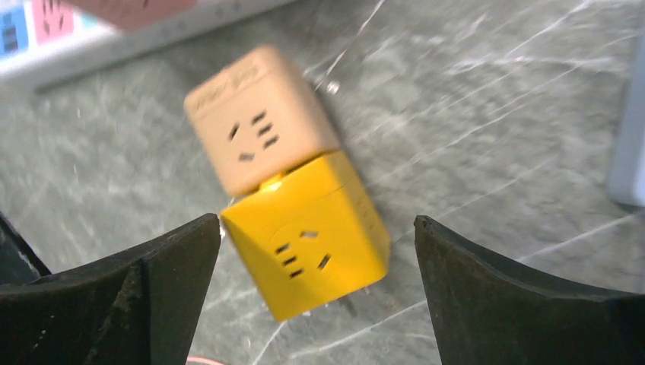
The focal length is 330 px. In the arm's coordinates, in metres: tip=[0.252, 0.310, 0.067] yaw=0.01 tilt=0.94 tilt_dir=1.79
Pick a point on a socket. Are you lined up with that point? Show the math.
Socket: pixel (254, 109)
Where the gripper would land if it went straight down: (315, 222)
Offset right in the picture ~ -0.029 m
Offset up in the picture ~ 0.052 m
Picture right, in the arm's axes = (cos(yaw), sin(yaw)) = (cos(0.01), sin(0.01)) = (1.000, 0.010)
Picture up, in the arm's axes = (-sin(yaw), cos(yaw)) = (-0.010, 1.000)
Move = offset right * picture right + offset up * picture up = -0.029 * (1.000, 0.010) + 0.052 * (-0.010, 1.000) = (-0.030, 0.052) m
Target = tip + move = (0.252, 0.310) + (-0.030, 0.052) = (0.222, 0.362) m
Length of the move = sqrt((-0.030)**2 + 0.052**2) = 0.060 m
Lined up (within 0.02 m)? 0.060 >= 0.02, so no
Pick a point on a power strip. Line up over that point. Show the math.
Power strip: pixel (55, 52)
Where the gripper would land if it went straight down: (315, 222)
Offset right in the picture ~ -0.197 m
Offset up in the picture ~ 0.112 m
Picture right, in the arm's axes = (cos(yaw), sin(yaw)) = (cos(0.01), sin(0.01)) = (1.000, 0.010)
Picture up, in the arm's axes = (-sin(yaw), cos(yaw)) = (-0.010, 1.000)
Move = offset right * picture right + offset up * picture up = -0.197 * (1.000, 0.010) + 0.112 * (-0.010, 1.000) = (-0.198, 0.110) m
Target = tip + move = (0.252, 0.310) + (-0.198, 0.110) = (0.054, 0.420) m
Length of the move = sqrt((-0.198)**2 + 0.110**2) = 0.227 m
Lined up to begin with (within 0.02 m)? 0.227 >= 0.02, so no
